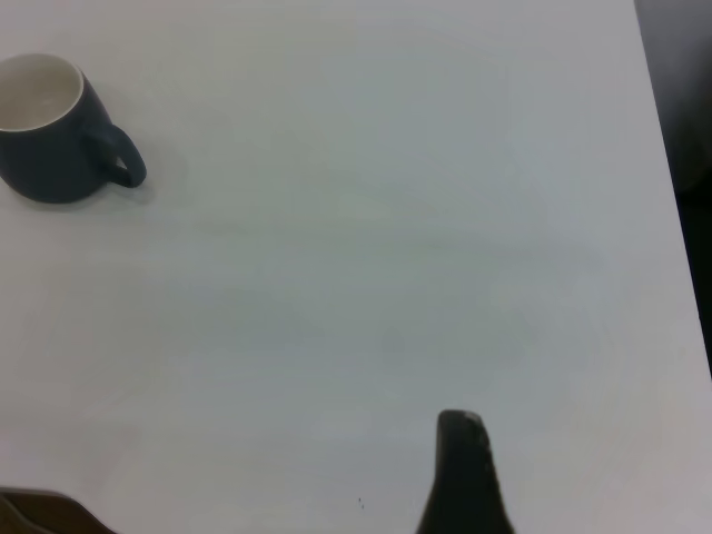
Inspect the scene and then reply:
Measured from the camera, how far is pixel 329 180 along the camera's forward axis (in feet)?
1.886

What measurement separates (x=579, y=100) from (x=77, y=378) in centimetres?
48.4

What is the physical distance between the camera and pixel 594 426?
476mm

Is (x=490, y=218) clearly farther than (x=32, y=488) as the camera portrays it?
Yes

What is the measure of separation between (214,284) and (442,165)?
219 millimetres

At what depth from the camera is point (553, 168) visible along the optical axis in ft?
1.916

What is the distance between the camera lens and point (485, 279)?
0.531 meters

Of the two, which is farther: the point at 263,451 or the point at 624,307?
the point at 624,307

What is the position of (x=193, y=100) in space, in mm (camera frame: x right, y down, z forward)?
(-142, -156, 615)

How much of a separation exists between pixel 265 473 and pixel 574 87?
43.9 cm

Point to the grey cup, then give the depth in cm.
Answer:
(49, 131), 48.8 cm

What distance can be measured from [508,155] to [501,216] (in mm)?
65

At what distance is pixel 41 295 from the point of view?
51.9cm

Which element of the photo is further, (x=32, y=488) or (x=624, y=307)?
(x=624, y=307)

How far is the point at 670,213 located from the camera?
0.563 metres

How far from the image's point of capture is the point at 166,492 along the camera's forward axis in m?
0.451

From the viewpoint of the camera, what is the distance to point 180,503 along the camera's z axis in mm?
448

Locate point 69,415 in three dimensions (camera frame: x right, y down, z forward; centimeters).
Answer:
(-19.5, 10.0, 47.5)
